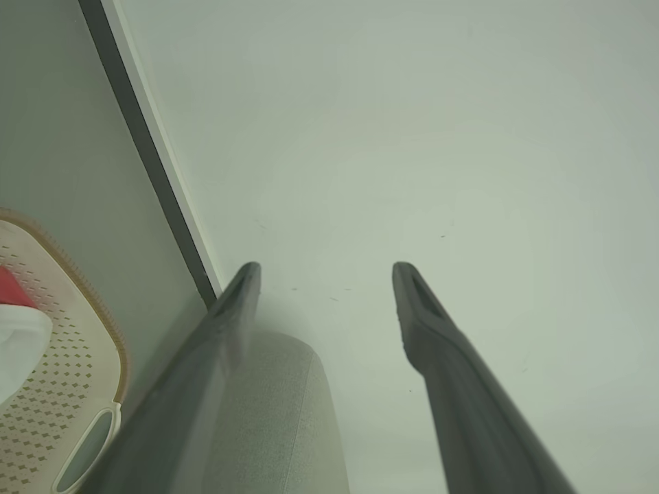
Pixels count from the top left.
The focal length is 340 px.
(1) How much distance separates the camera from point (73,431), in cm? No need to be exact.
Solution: 40 centimetres.
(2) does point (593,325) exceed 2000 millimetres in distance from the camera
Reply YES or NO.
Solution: NO.
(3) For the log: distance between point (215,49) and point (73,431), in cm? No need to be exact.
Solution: 59 centimetres.
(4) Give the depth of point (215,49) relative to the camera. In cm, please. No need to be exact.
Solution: 53 centimetres.
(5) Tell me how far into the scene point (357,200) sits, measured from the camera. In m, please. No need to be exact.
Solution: 0.64 metres.
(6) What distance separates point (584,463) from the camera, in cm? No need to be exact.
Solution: 102 centimetres.
